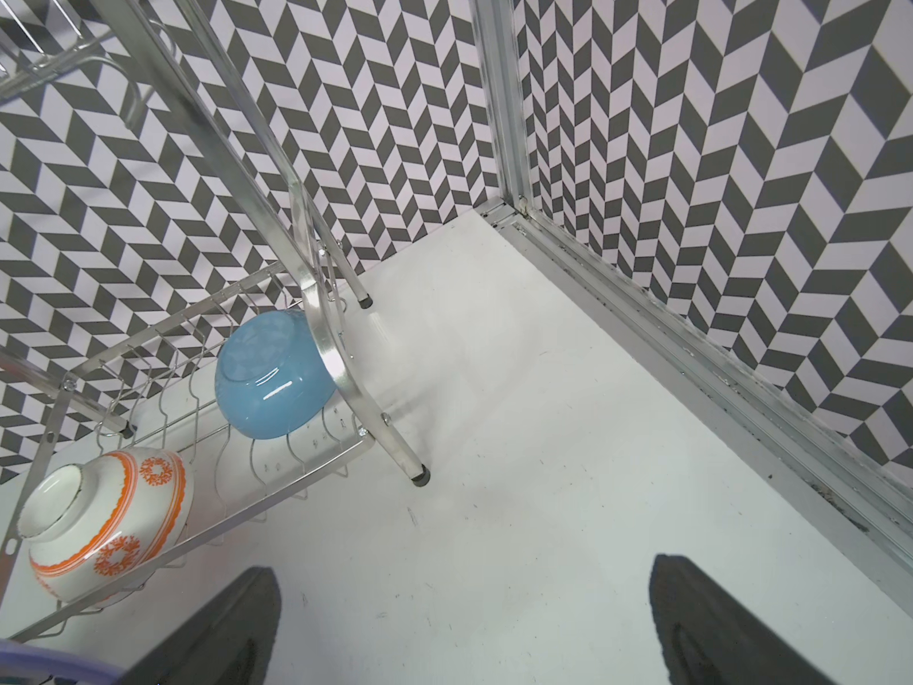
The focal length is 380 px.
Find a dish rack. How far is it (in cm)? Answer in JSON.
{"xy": [95, 392], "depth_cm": 45.6}
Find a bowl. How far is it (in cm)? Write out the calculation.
Location: (274, 385)
Endpoints: (245, 322), (292, 431)
Span in pixels = √((292 - 245)² + (431 - 322)²) = 119 px
Real span ≈ 9.5 cm
Depth = focal length · real span / span in pixels = 380 · 9.5 / 119 = 30.3 cm
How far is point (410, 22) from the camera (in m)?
0.39
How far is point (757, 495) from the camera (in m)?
0.25
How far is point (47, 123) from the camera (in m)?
0.33
